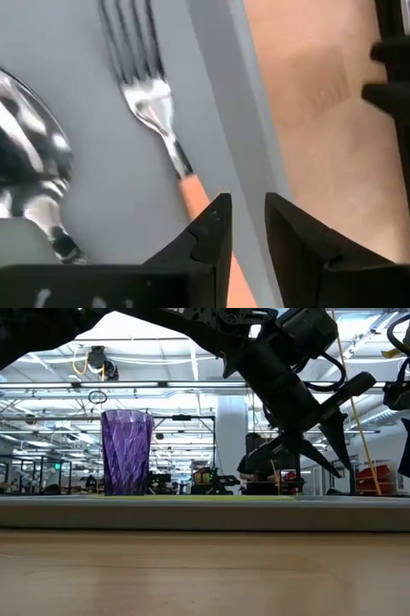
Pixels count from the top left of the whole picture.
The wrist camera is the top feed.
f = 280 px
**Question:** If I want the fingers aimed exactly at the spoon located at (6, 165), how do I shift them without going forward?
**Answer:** Correction is 0.093 m left and 0.016 m up.

